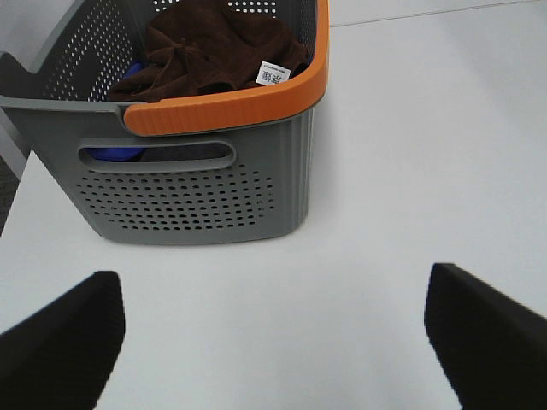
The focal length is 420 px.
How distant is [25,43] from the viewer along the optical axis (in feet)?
2.018

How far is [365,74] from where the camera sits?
61.7cm

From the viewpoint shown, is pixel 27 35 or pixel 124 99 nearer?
pixel 124 99

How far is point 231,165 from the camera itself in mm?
336

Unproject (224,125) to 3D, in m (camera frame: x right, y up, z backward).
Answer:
(-0.033, 0.042, -0.294)

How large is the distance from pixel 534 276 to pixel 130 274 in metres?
0.383

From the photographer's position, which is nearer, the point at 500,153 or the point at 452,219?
the point at 452,219

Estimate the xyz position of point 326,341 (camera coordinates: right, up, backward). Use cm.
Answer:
(4.6, -13.3, -36.4)

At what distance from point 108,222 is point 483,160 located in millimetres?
415

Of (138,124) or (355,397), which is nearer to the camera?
(138,124)

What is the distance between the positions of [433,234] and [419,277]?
5.4cm

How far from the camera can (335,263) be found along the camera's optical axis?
413 mm

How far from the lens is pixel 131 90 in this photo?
1.637 feet

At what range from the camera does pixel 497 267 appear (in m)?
0.399

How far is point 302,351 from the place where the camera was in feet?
1.179

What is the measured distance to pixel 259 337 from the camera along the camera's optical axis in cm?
37.0

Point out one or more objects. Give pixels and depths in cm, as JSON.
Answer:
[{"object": "dark brown towel", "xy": [209, 47], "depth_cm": 57.7}]

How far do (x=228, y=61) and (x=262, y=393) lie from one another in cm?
39.9
